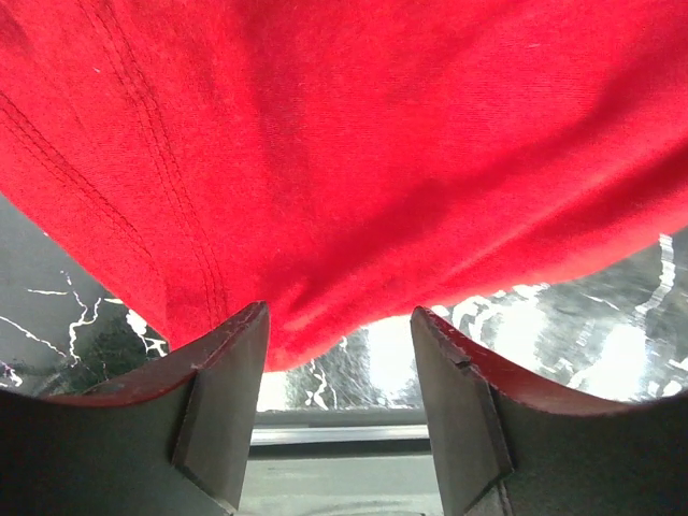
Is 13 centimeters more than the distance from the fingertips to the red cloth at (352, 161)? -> yes
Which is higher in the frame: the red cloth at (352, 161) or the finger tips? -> the red cloth at (352, 161)
